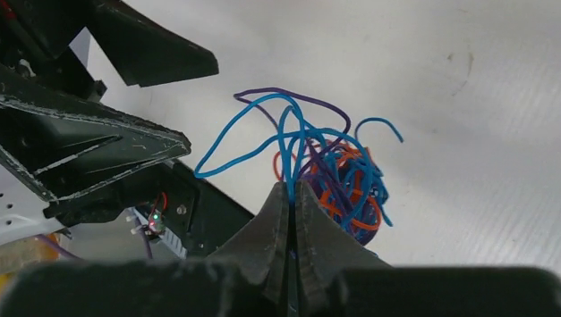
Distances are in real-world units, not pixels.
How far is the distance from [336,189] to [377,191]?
25mm

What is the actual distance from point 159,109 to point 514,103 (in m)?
0.454

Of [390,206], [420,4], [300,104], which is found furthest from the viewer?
[300,104]

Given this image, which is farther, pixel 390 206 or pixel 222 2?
pixel 222 2

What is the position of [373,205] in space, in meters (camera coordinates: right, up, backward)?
(0.047, -0.024, -0.193)

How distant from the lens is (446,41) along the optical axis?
30.3cm

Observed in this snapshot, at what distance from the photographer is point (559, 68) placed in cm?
25.7

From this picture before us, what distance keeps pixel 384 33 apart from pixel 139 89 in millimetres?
401

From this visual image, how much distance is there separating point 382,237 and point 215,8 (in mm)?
330

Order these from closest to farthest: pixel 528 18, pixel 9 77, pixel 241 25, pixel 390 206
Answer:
pixel 9 77 < pixel 528 18 < pixel 390 206 < pixel 241 25

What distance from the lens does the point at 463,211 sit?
31.2cm

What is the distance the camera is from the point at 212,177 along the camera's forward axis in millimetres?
507

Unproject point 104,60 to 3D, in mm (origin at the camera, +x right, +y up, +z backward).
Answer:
(-295, 166, -651)

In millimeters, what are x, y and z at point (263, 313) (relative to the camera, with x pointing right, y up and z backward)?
(-2, -20, -50)

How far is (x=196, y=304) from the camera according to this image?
3.2 cm

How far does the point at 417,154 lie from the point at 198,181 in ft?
1.004

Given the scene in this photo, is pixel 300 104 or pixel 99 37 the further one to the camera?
pixel 300 104

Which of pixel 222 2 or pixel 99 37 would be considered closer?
pixel 99 37

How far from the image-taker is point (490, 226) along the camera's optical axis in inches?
11.80

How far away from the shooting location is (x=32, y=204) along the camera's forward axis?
18.31 inches

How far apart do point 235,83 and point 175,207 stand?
0.683ft

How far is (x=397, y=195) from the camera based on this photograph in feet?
1.138

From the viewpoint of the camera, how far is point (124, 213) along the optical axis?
0.660 metres
